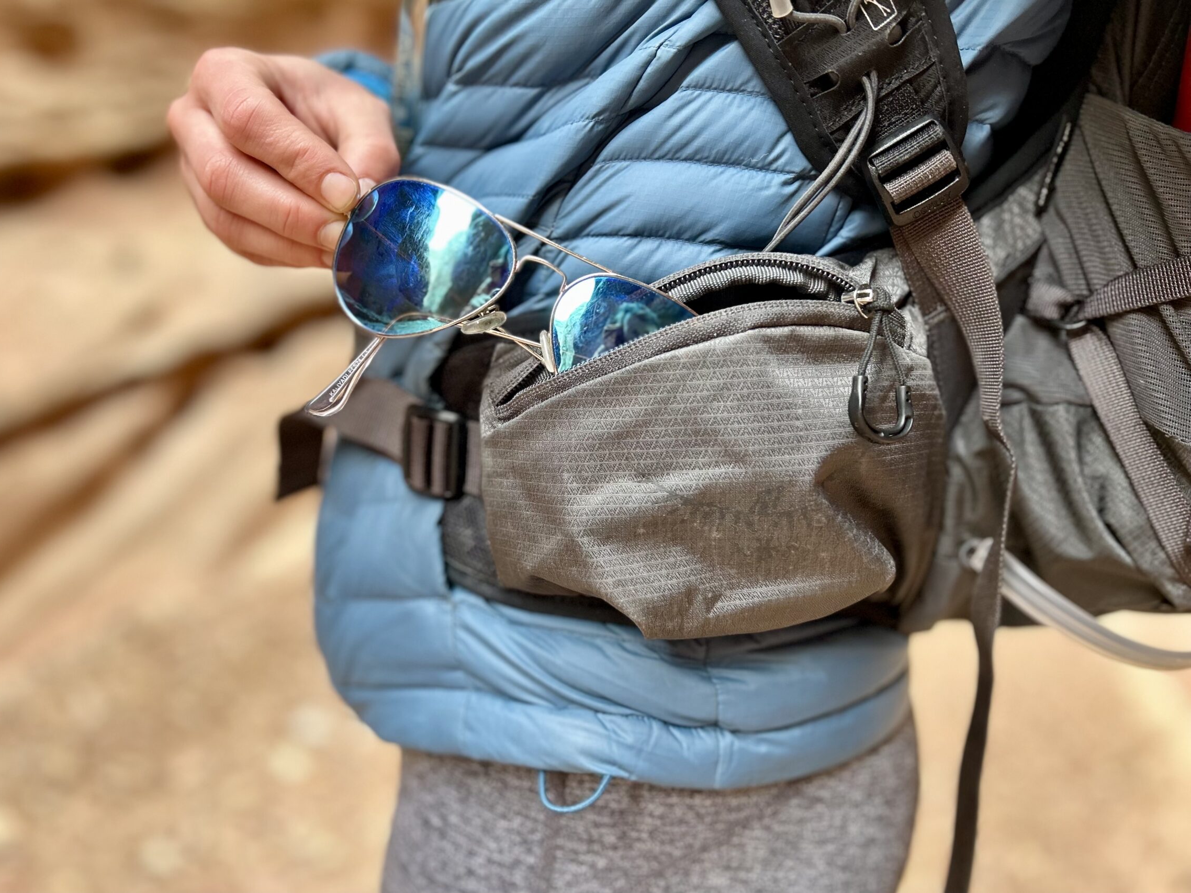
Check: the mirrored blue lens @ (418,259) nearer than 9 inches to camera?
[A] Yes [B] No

[B] No

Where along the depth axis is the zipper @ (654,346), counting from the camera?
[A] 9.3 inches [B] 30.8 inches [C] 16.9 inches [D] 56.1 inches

[C] 16.9 inches

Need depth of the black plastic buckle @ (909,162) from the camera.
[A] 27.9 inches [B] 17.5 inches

[B] 17.5 inches

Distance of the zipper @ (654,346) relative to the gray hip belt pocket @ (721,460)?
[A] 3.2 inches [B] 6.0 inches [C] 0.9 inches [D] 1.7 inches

[D] 1.7 inches

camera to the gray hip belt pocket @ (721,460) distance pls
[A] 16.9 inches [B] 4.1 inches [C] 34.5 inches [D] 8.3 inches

[A] 16.9 inches

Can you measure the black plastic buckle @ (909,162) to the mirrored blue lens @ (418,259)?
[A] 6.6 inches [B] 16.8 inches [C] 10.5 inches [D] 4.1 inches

[A] 6.6 inches

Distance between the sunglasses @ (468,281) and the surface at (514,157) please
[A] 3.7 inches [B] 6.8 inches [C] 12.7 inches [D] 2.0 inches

[D] 2.0 inches

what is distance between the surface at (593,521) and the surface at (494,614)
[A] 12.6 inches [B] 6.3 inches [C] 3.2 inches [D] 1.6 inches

[C] 3.2 inches

